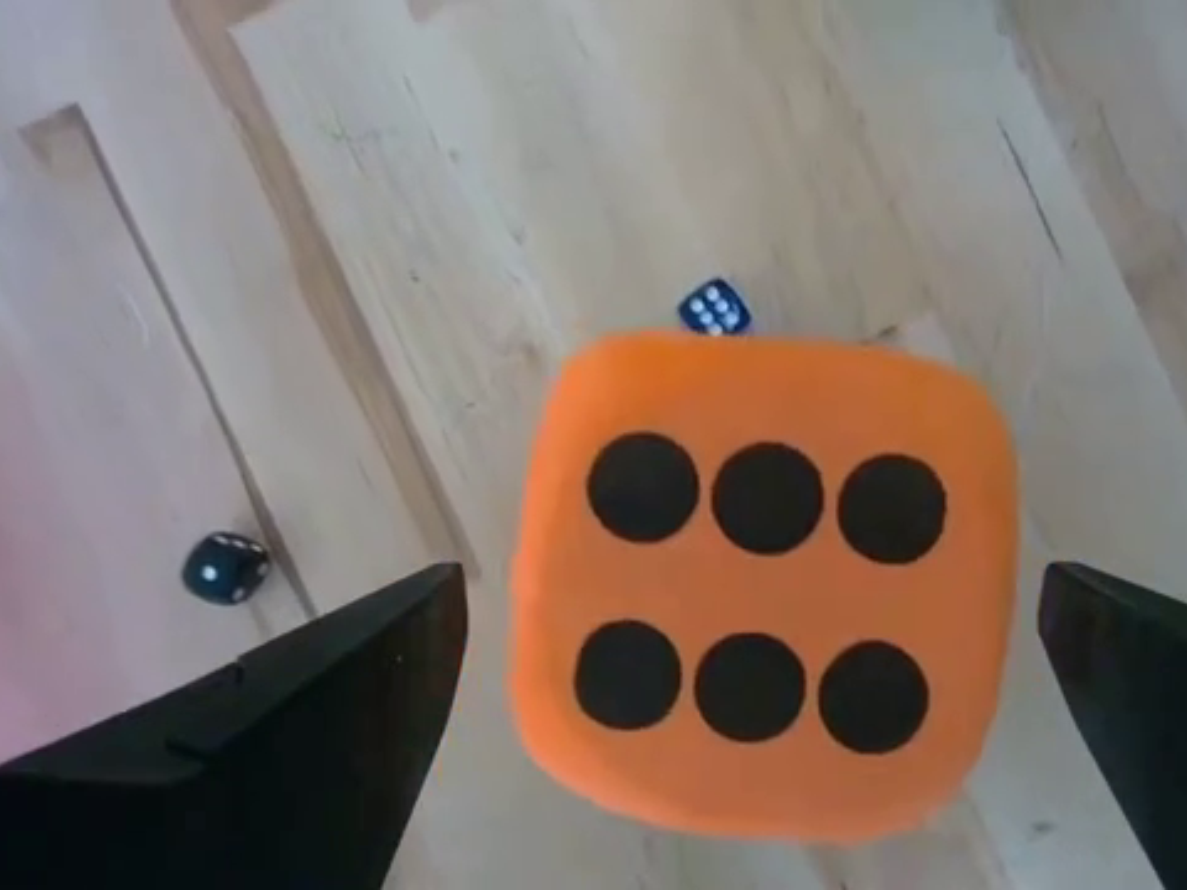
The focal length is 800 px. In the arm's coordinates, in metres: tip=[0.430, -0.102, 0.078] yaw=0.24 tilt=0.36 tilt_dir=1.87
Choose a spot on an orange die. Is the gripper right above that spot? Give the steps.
Orange die: at (760, 582)
Going straight down, the gripper lands at: (756, 579)
Error right in the image ~ 0.001 m
Error up in the image ~ 0.000 m
Image right, in the arm's axes = (cos(yaw), sin(yaw)) = (cos(0.24), sin(0.24)) = (0.971, 0.238)
Image up, in the arm's axes = (-sin(yaw), cos(yaw)) = (-0.238, 0.971)
Move = error right * image right + error up * image up = 0.001 * (0.971, 0.238) + 0.000 * (-0.238, 0.971) = (0.001, 0.000) m
New position = tip + move = (0.430, -0.102) + (0.001, 0.000) = (0.431, -0.102) m
Length of the move = sqrt(0.001**2 + 0.000**2) = 0.001 m
Lined up (within 0.02 m)? 0.001 < 0.02, so yes
